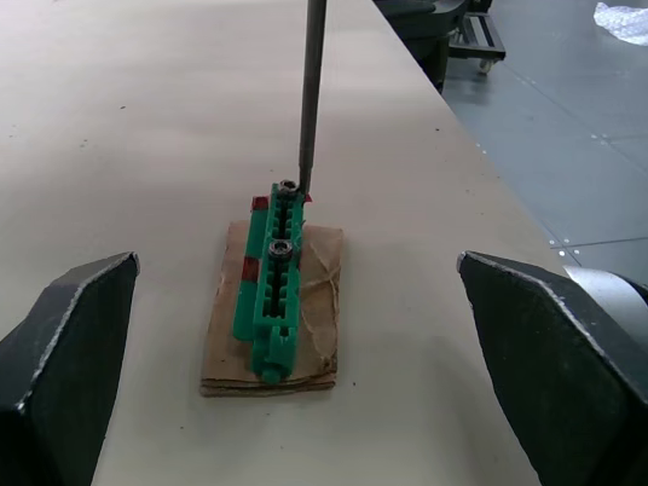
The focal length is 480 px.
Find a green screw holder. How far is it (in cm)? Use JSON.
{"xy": [266, 320], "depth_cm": 9.2}
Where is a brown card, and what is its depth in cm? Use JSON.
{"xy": [229, 377], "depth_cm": 9.5}
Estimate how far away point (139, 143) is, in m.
0.167
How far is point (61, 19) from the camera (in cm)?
26.2
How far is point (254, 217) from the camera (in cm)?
11.4
